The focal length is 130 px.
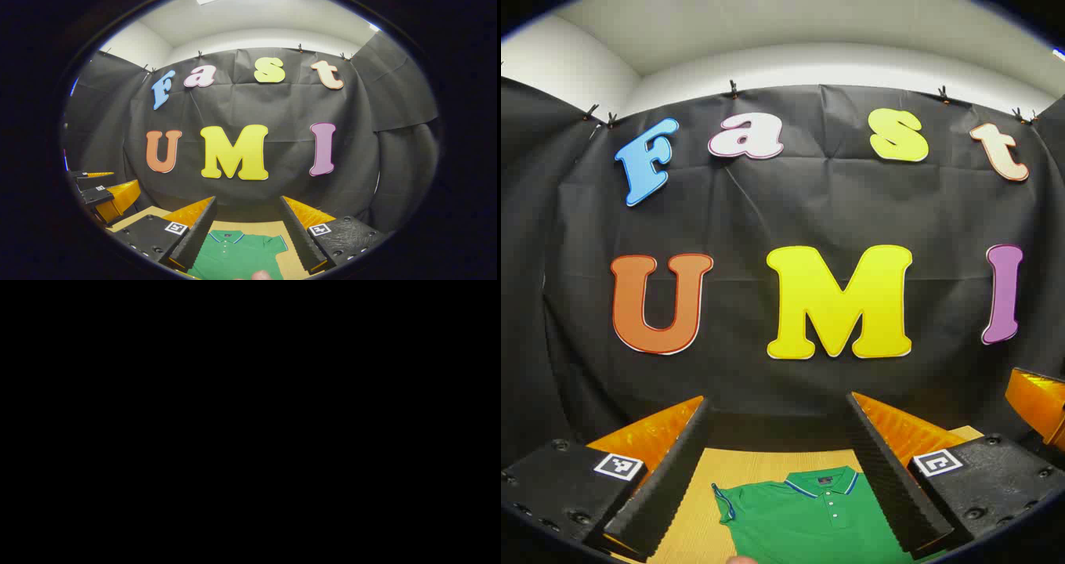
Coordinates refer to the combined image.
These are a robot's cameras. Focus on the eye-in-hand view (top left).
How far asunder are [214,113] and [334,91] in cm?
77.8

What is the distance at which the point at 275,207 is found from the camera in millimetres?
592

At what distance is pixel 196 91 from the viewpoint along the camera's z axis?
2.310ft

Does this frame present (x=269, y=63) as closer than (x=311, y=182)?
No

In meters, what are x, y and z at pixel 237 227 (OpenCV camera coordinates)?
(-0.064, 0.569, 0.564)

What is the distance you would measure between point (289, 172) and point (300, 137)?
0.209 meters

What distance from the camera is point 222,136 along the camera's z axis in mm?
647

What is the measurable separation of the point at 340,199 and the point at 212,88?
3.625 ft

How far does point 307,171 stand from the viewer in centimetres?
58.3

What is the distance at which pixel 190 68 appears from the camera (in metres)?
0.781

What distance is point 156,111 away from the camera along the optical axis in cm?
70.6

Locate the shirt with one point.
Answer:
(236, 253)

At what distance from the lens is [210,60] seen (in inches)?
31.05

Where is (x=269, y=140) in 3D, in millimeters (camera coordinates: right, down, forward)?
(106, 3, 625)

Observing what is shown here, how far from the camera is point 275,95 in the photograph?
0.676m

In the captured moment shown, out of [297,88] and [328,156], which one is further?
[297,88]

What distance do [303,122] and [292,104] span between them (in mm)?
127

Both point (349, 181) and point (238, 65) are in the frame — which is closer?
point (349, 181)
